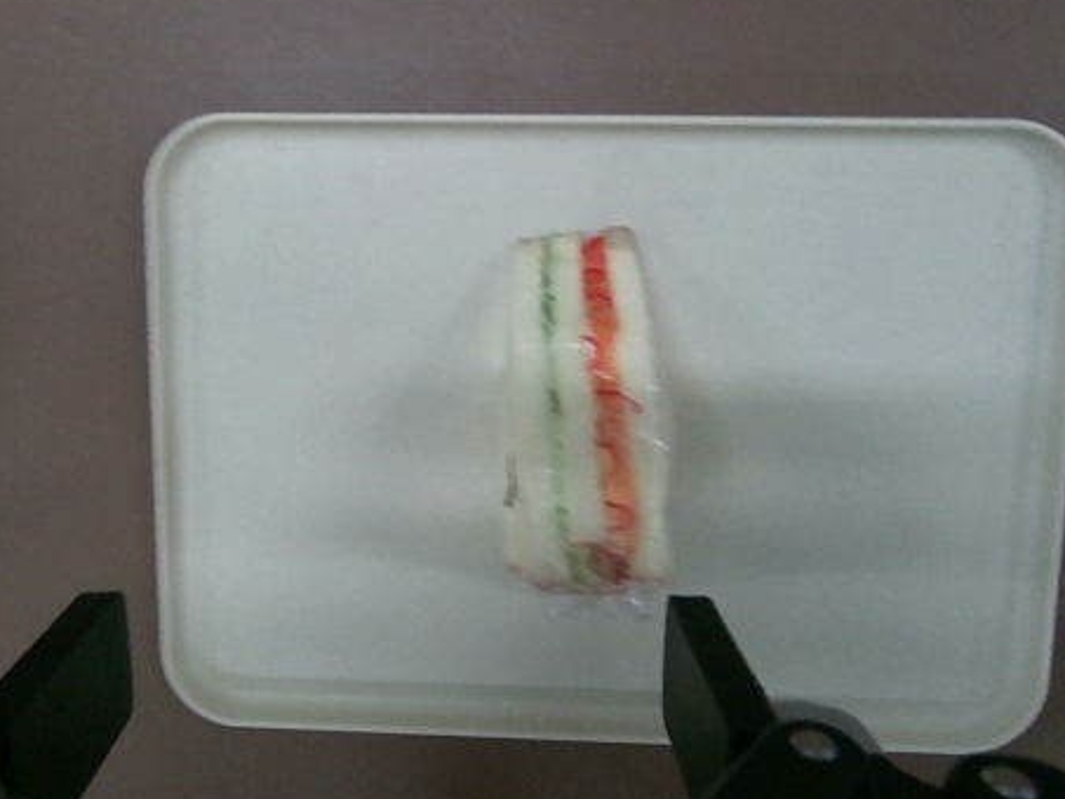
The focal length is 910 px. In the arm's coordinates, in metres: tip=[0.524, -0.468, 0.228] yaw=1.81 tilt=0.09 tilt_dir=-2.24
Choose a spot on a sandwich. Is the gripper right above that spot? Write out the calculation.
Sandwich: at (588, 410)
Spot straight below the gripper: (470, 390)
Offset right in the picture ≈ 0.044 m
Offset up in the picture ≈ 0.005 m (measured in the arm's xy plane; from this camera angle, the point appears below the landing spot)
Picture right, in the arm's axes = (cos(yaw), sin(yaw)) = (cos(1.81), sin(1.81)) = (-0.237, 0.972)
Picture up, in the arm's axes = (-sin(yaw), cos(yaw)) = (-0.972, -0.237)
Move = offset right × picture right + offset up × picture up = 0.044 × (-0.237, 0.972) + 0.005 × (-0.972, -0.237) = (-0.015, 0.042) m
Goal = tip + move = (0.524, -0.468) + (-0.015, 0.042) = (0.509, -0.426) m
Length of the move = √((-0.015)² + 0.042²) = 0.045 m
Lined up (within 0.02 m)? 0.045 ≥ 0.02, so no
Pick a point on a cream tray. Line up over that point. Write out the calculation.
Cream tray: at (842, 351)
Spot straight below the gripper: (470, 390)
Offset right in the picture ≈ 0.153 m
Offset up in the picture ≈ 0.016 m
Picture right, in the arm's axes = (cos(yaw), sin(yaw)) = (cos(1.81), sin(1.81)) = (-0.237, 0.972)
Picture up, in the arm's axes = (-sin(yaw), cos(yaw)) = (-0.972, -0.237)
Move = offset right × picture right + offset up × picture up = 0.153 × (-0.237, 0.972) + 0.016 × (-0.972, -0.237) = (-0.052, 0.145) m
Goal = tip + move = (0.524, -0.468) + (-0.052, 0.145) = (0.472, -0.323) m
Length of the move = √((-0.052)² + 0.145²) = 0.154 m
Lined up already (within 0.02 m)? 0.154 ≥ 0.02, so no
